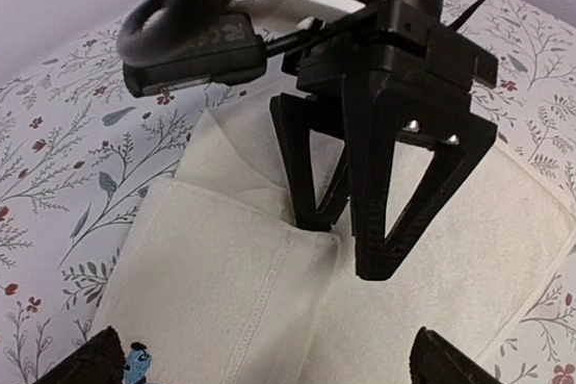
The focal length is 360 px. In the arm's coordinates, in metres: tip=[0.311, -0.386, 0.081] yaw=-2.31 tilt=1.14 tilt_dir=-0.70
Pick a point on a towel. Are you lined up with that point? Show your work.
Towel: pixel (325, 362)
Going straight down, the gripper lands at: (280, 380)
Gap right in the image ≈ 0.022 m
Gap up in the image ≈ 0.009 m
Image right, in the arm's axes = (cos(yaw), sin(yaw)) = (cos(-2.31), sin(-2.31)) = (-0.674, -0.739)
Image up, in the arm's axes = (-sin(yaw), cos(yaw)) = (0.739, -0.674)
Move = gap right * image right + gap up * image up = 0.022 * (-0.674, -0.739) + 0.009 * (0.739, -0.674) = (-0.008, -0.022) m
Goal = tip + move = (0.311, -0.386) + (-0.008, -0.022) = (0.303, -0.408) m
Length of the move = sqrt((-0.008)^2 + (-0.022)^2) = 0.023 m
Lined up (within 0.02 m)? 0.023 >= 0.02, so no
